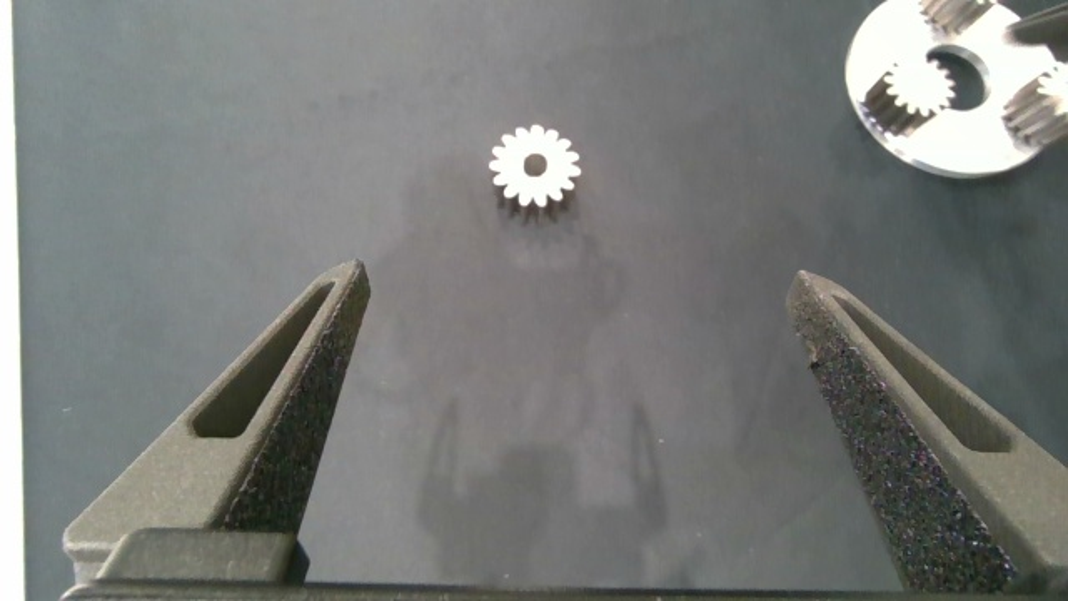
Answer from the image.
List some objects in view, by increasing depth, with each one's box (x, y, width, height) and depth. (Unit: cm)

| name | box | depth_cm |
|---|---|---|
| small white gear | [489, 125, 92, 84] | 32.1 |
| small white gear | [863, 60, 92, 75] | 33.9 |
| round metal plate | [846, 0, 209, 179] | 34.8 |

